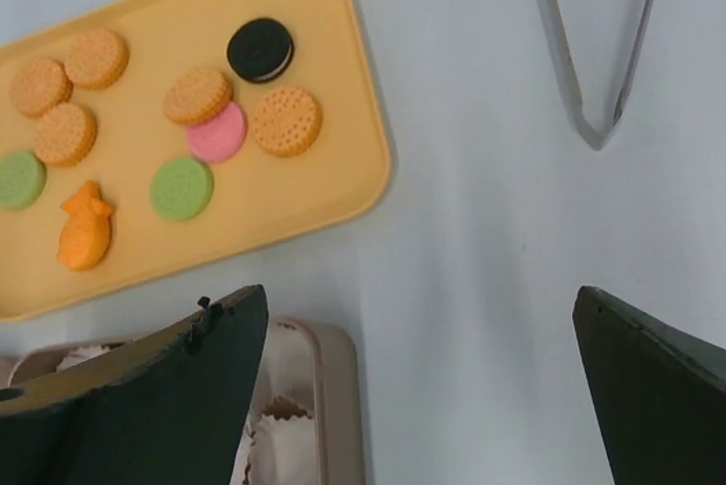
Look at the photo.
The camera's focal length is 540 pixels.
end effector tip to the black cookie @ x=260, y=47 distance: 278 millimetres
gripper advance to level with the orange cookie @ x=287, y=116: 195 millimetres
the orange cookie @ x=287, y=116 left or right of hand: left
